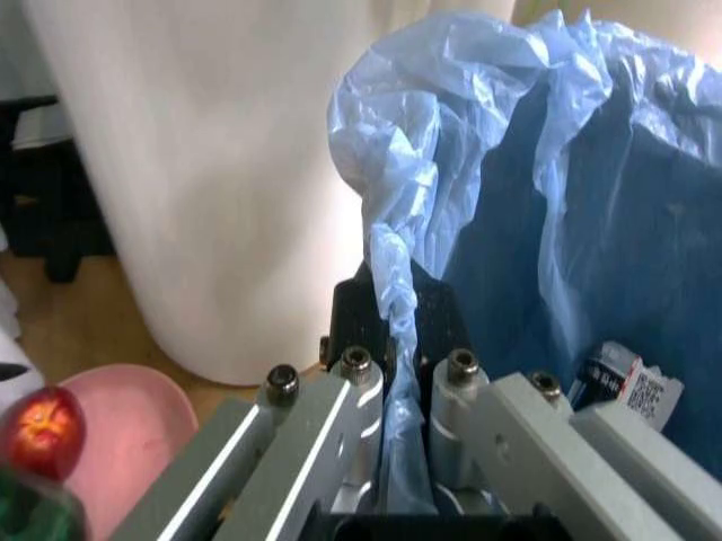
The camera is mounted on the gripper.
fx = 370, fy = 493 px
the light-blue bag near 474,135 z-depth (centimetres) = 12.2
the spot at 615,144 vs the spot at 438,29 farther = spot at 615,144
the light-blue bag near 474,135 to the spot at 244,296 straight line (centimetres) = 30.1
the spot at 593,240 / the spot at 185,262 distance (centimetres) = 33.1
sensor-to-spot at 457,399 distance (centimetres) = 8.8
the spot at 661,245 depth (from camera) (centimetres) = 18.6
the spot at 244,296 rearward offset from the spot at 593,240 (centimetres) = 17.8
the spot at 185,262 distance from lens (centimetres) = 35.1
